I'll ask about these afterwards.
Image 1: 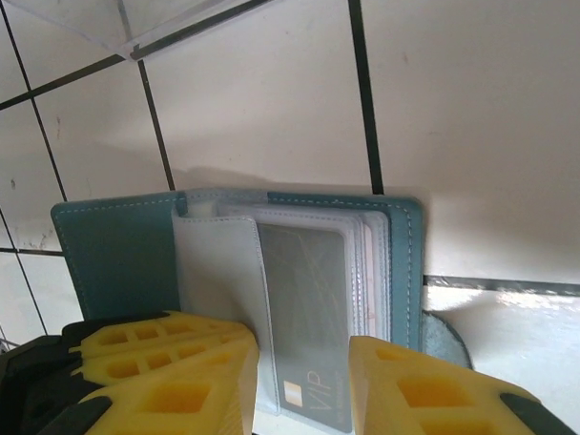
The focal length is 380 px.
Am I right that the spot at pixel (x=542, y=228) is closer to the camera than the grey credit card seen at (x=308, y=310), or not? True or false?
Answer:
true
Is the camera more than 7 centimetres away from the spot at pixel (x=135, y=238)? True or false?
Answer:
true
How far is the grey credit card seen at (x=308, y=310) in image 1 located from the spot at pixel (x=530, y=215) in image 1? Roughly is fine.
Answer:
8 centimetres
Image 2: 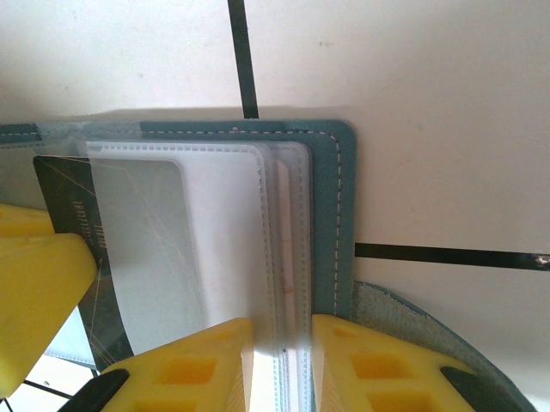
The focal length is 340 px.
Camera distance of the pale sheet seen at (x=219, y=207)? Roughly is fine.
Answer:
8 centimetres
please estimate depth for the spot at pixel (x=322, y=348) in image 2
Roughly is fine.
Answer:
7 centimetres
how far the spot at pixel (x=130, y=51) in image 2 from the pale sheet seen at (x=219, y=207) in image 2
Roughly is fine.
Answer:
5 centimetres
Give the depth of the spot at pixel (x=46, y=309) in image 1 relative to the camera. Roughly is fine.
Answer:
30 centimetres
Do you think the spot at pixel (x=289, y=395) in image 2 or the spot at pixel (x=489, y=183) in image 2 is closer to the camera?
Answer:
the spot at pixel (x=489, y=183) in image 2
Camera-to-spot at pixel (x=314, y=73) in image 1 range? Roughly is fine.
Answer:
12 centimetres
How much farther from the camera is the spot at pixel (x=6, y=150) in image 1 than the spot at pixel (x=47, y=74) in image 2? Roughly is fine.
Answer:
15 centimetres
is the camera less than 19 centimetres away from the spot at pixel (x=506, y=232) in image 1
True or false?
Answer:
true
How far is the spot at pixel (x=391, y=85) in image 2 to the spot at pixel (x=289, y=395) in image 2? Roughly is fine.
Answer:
9 centimetres
